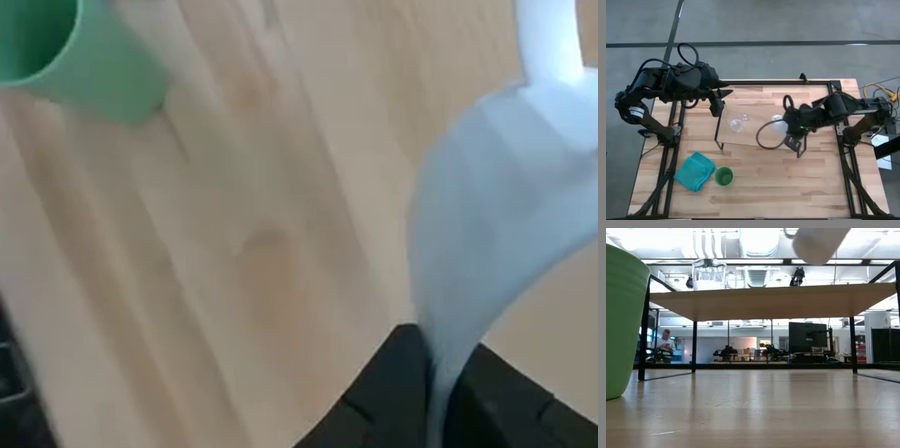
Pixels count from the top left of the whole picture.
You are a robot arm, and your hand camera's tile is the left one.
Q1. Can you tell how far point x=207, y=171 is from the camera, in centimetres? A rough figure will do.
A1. 45

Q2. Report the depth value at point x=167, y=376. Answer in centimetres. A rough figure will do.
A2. 44

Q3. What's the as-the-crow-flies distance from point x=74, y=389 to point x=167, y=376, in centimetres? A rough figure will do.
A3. 8

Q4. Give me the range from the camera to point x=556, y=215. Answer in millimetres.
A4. 80

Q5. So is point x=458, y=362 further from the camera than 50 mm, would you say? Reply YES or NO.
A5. YES

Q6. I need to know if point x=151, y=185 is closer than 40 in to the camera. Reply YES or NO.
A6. YES

